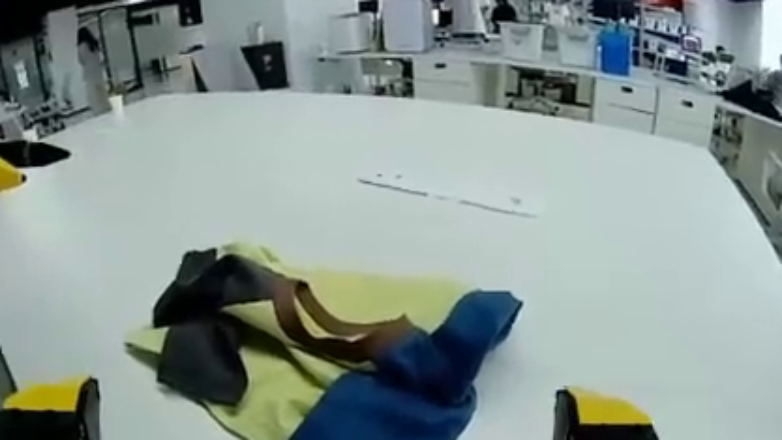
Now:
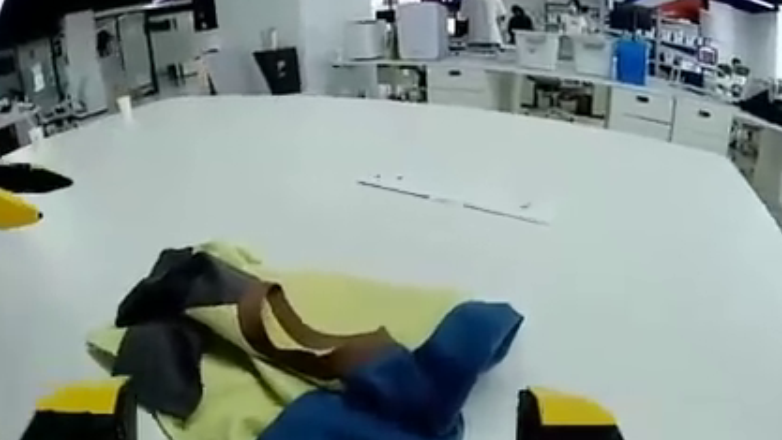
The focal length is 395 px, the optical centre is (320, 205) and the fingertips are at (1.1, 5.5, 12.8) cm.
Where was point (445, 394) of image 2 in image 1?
[459, 369]
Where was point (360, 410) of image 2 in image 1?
[390, 387]
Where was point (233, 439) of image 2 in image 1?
[282, 420]
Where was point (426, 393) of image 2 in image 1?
[443, 369]
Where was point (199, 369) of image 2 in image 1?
[241, 361]
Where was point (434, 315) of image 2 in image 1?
[446, 303]
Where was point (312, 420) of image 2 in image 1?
[350, 398]
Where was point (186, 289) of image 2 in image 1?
[220, 288]
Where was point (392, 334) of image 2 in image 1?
[412, 320]
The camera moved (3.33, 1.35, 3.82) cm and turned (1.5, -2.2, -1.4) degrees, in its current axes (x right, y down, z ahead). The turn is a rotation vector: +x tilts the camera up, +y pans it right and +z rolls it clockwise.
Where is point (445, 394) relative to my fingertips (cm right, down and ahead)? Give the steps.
Same point in image 1: (459, 369)
Lens distortion: too large to triangulate
Depth by eye ~ 21.3 cm
Right of the camera ~ 7.6 cm
Down from the camera ~ 11.5 cm
Offset = (right, down, depth) - fingertips = (7.6, 11.5, 21.3) - (1.1, 5.5, 12.8) = (6.5, 6.0, 8.5) cm
Between the fingers? no
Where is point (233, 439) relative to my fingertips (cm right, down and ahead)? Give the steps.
Same point in image 1: (282, 420)
Lens distortion: too large to triangulate
Depth by eye ~ 21.3 cm
Right of the camera ~ -5.5 cm
Down from the camera ~ 14.7 cm
Offset = (right, down, depth) - fingertips = (-5.5, 14.7, 21.3) - (1.1, 5.5, 12.8) = (-6.6, 9.2, 8.5) cm
Between the fingers? no
